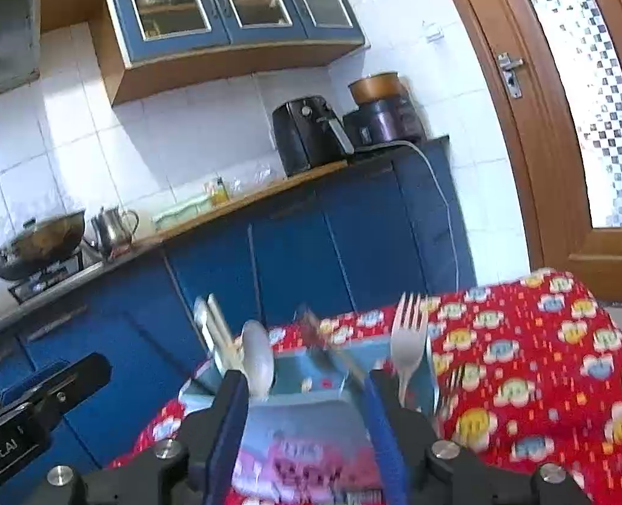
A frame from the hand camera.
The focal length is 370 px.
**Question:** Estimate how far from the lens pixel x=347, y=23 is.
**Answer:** The camera depth at pixel x=347, y=23 is 1.468 m.

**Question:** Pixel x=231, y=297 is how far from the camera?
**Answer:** Along the camera's viewing axis, pixel x=231, y=297 is 0.882 m out.

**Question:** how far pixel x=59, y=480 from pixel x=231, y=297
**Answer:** Pixel x=59, y=480 and pixel x=231, y=297 sit about 0.840 m from each other.

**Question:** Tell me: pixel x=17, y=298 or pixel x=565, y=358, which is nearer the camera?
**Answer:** In the depth comparison of pixel x=17, y=298 and pixel x=565, y=358, the closer one is pixel x=565, y=358.

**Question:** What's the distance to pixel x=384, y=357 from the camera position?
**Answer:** The camera sees pixel x=384, y=357 at a depth of 0.261 m.

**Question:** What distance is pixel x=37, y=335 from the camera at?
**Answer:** The z-distance from the camera to pixel x=37, y=335 is 0.594 m.

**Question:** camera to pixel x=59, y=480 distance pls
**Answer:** Pixel x=59, y=480 has a depth from the camera of 0.056 m.

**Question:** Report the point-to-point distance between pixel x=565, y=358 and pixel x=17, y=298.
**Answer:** The segment joining pixel x=565, y=358 and pixel x=17, y=298 has a length of 1.142 m.

